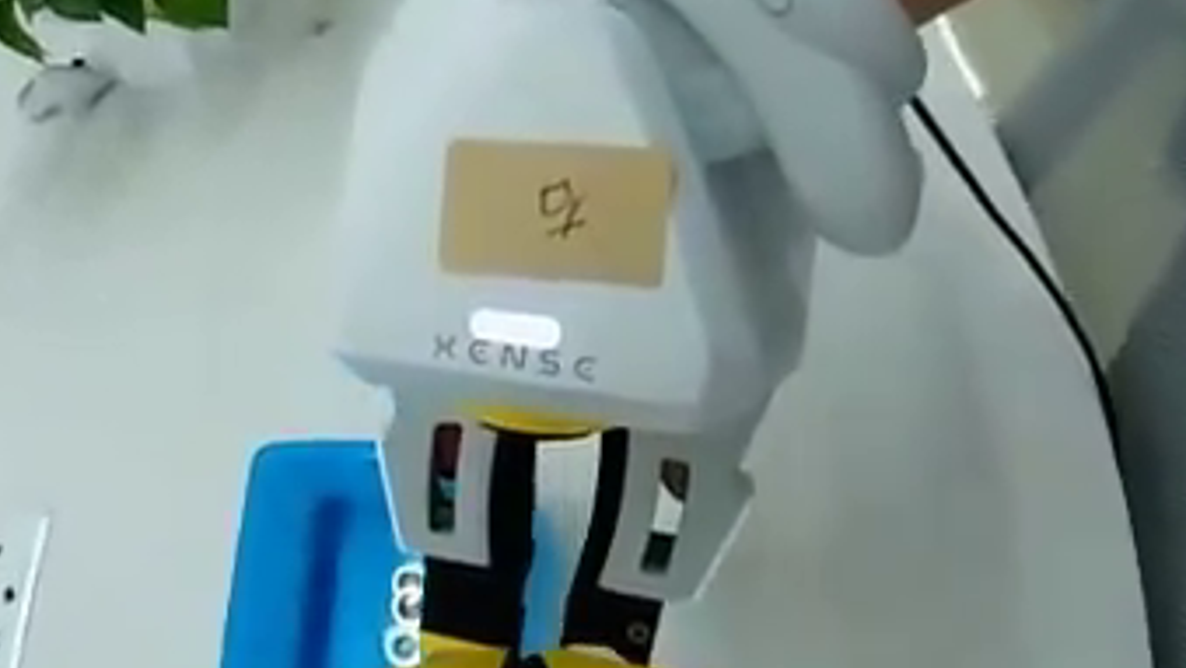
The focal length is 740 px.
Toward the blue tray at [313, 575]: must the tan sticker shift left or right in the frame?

Left

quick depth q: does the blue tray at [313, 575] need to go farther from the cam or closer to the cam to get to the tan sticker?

Closer

